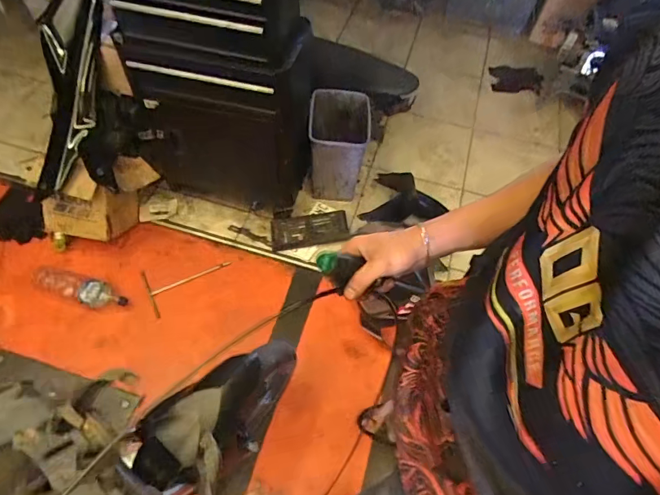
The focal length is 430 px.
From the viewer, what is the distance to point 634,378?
0.667 feet

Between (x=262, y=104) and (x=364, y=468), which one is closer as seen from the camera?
(x=364, y=468)

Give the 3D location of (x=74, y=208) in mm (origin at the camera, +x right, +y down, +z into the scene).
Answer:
(-905, -137, 1537)

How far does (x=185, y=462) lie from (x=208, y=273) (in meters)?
0.849

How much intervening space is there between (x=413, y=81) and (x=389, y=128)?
300mm

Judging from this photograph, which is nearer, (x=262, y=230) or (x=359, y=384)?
(x=359, y=384)

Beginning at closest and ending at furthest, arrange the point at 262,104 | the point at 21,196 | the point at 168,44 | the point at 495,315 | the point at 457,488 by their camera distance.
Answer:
the point at 495,315 < the point at 457,488 < the point at 168,44 < the point at 262,104 < the point at 21,196

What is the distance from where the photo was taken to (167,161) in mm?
1639

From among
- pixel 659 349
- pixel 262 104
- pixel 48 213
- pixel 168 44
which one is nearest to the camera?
pixel 659 349

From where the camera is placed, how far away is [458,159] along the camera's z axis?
212.3 cm

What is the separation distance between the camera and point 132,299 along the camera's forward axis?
1533 mm

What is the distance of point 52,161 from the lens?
1441 millimetres

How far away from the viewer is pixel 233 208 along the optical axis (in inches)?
69.87

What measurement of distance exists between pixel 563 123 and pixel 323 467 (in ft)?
6.362

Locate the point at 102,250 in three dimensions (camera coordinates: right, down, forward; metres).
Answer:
(-0.856, 0.010, 1.634)

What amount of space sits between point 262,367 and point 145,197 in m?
1.101

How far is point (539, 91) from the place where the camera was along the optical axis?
237.2 centimetres

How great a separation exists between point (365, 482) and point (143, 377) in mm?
791

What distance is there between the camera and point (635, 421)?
0.664 feet

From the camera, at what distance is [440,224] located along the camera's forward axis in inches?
21.32

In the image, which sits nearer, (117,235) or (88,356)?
(88,356)

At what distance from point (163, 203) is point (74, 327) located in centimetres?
56.7

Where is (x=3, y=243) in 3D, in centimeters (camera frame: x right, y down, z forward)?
(-120.3, -1.4, 160.1)
